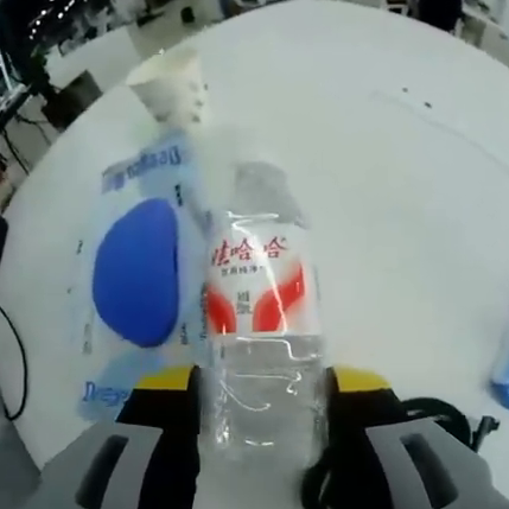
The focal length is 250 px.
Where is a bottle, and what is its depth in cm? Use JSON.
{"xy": [265, 379], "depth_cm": 8.4}
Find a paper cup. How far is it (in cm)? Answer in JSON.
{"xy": [167, 84], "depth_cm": 15.6}
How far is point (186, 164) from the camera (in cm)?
18.7
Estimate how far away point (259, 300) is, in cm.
9.7
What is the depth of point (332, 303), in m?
0.145
